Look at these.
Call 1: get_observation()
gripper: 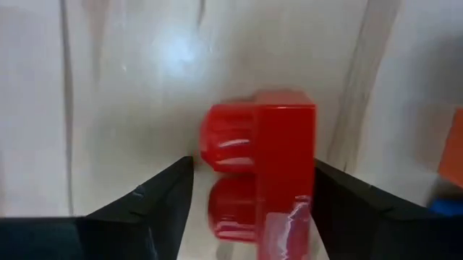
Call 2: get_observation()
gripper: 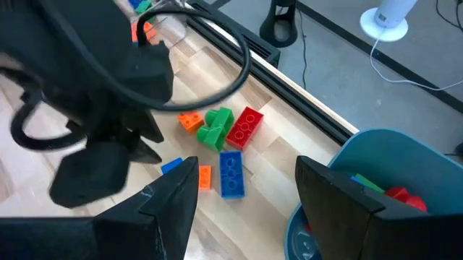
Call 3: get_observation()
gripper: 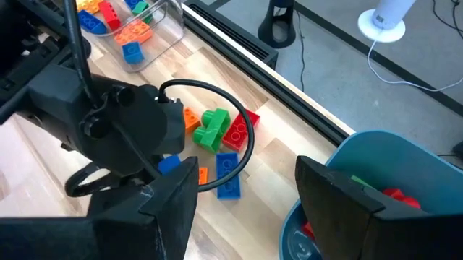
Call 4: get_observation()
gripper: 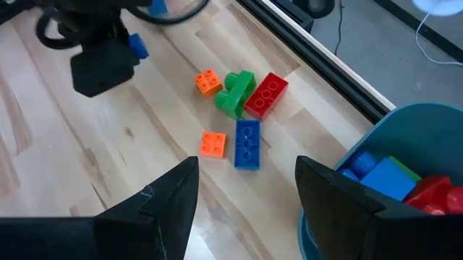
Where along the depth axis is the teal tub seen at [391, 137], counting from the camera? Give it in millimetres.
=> 244 millimetres
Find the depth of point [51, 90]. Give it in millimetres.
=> 395 millimetres
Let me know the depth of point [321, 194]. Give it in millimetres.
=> 84 millimetres
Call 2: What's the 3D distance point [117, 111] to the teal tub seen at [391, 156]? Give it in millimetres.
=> 297 millimetres
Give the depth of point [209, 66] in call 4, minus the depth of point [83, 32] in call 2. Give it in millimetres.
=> 253 millimetres
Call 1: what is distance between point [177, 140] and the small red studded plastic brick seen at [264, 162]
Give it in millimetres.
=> 42 millimetres
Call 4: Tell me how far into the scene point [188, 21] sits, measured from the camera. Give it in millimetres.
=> 410 millimetres
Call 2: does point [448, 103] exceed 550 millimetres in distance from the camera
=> Yes
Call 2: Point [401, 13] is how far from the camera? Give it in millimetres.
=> 1391 millimetres
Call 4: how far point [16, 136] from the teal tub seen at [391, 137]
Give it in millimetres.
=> 528 millimetres
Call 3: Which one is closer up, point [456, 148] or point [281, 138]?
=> Point [281, 138]
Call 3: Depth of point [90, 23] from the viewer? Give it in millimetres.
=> 455 millimetres
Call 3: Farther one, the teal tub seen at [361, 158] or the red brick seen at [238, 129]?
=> The red brick
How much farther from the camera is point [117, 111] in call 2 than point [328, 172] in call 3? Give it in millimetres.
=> 126 millimetres
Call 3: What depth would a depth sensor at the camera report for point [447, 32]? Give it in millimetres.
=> 1504 millimetres
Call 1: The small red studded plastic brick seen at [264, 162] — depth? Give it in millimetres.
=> 78 millimetres
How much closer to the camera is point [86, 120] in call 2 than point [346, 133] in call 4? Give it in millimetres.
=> 115 millimetres
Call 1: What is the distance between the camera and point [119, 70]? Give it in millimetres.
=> 93 millimetres
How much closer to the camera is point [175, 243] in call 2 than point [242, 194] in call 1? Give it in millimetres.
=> 21 millimetres
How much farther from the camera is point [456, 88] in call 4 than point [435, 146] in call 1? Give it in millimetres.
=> 1063 millimetres
